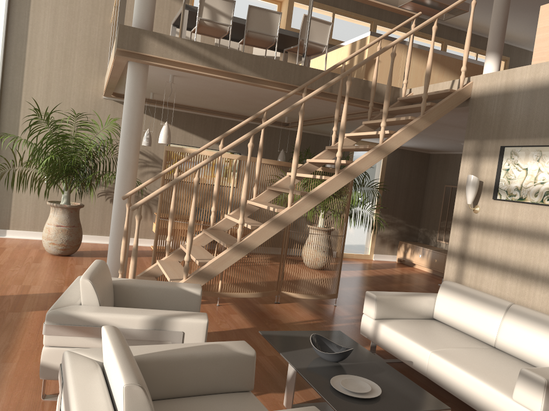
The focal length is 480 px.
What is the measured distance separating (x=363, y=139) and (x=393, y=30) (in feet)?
13.2

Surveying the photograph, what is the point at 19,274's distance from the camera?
539 centimetres

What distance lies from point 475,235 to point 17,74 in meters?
6.80

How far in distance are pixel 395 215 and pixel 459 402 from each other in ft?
22.2

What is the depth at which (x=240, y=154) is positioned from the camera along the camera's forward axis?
864 cm

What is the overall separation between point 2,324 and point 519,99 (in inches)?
188

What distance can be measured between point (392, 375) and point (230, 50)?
11.4ft

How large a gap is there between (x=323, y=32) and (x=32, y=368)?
16.1ft

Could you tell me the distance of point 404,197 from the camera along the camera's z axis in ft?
33.0

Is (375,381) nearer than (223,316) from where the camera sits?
Yes

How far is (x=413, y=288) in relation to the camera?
742 cm

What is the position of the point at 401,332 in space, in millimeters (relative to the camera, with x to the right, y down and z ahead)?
(986, 990, 3698)

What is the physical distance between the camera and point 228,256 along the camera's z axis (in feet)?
13.0

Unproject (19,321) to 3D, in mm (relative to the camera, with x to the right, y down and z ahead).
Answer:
(-2120, 965, 3955)

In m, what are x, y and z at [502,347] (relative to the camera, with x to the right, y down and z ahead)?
(1.68, 1.05, 3.50)

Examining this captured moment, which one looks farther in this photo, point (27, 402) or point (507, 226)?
point (507, 226)

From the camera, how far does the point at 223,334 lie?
4.26m

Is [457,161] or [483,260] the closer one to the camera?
[483,260]

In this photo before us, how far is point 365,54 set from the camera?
6.64m

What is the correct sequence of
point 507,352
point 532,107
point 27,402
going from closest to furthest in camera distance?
point 27,402 → point 507,352 → point 532,107

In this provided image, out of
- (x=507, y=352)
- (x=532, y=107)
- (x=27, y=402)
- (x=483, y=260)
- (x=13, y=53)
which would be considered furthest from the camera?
(x=13, y=53)

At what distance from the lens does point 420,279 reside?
8.35m

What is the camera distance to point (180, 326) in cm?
275
